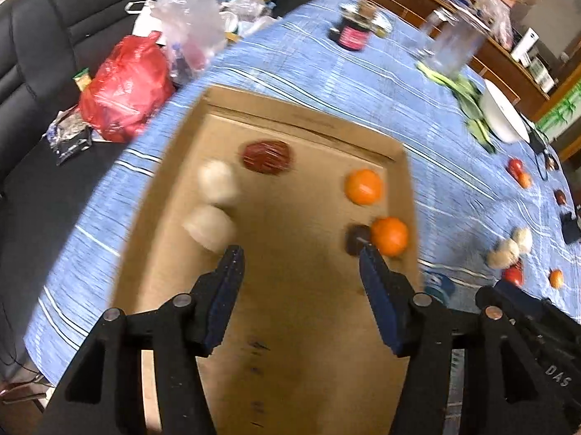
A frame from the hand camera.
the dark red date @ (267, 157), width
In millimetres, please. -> around 29 mm
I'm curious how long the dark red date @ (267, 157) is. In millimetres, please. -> around 43 mm
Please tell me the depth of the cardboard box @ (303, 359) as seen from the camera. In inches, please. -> around 6.0 in
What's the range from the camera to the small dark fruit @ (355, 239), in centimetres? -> around 19.6 cm
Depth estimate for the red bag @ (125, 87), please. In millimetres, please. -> around 428 mm
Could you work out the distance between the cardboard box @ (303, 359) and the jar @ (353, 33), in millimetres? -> around 426 mm
